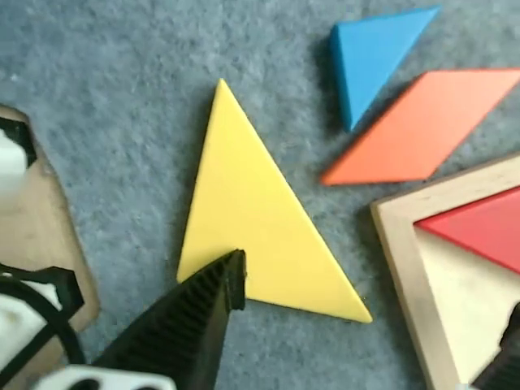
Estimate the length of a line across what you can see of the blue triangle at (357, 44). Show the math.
Physical span ≈ 2.3 cm
Edges: (333, 27), (394, 71)
Apparent span = √((394 − 333)² + (71 − 27)²) = 75 px
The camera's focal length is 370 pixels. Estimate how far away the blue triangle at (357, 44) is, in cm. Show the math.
Distance from the camera = focal length × physical span / apparent span = 370 × 2.3 / 75 = 11.3 cm
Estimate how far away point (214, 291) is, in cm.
10.3
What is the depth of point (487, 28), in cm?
11.7
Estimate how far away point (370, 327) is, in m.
0.131
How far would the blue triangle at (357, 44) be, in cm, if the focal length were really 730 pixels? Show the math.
Distance from the camera = focal length × physical span / apparent span = 730 × 2.3 / 75 = 22.4 cm
